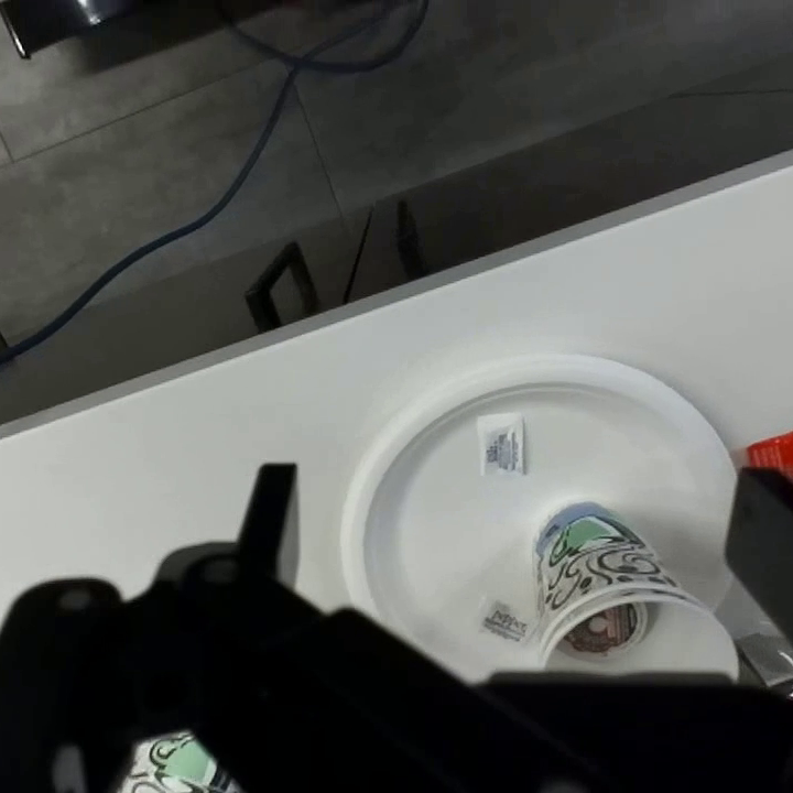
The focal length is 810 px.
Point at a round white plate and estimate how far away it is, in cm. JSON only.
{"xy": [626, 449], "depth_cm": 46.1}
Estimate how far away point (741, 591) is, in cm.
48.7
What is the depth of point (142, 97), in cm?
126.8
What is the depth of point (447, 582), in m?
0.496
